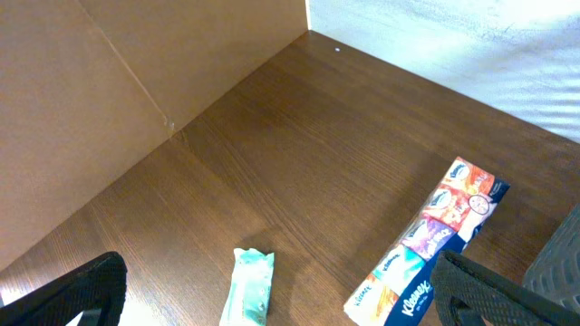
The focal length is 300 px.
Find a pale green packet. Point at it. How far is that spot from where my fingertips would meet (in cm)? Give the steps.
Where the fingertips would meet: pixel (287, 267), depth ≈ 9.5 cm
Pale green packet: pixel (248, 298), depth ≈ 38.1 cm
Ahead = object depth - fingertip depth = 38.1 - 9.5 = 28.6 cm
Right of the fingertips ≈ -5.3 cm
Down from the fingertips ≈ 14.1 cm
Distance = sqrt(ahead^2 + right^2 + down^2) = sqrt(28.6^2 + (-5.3)^2 + 14.1^2) = 32.3 cm
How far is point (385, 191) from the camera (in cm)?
47.3
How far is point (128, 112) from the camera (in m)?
0.518
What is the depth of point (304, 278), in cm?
42.0
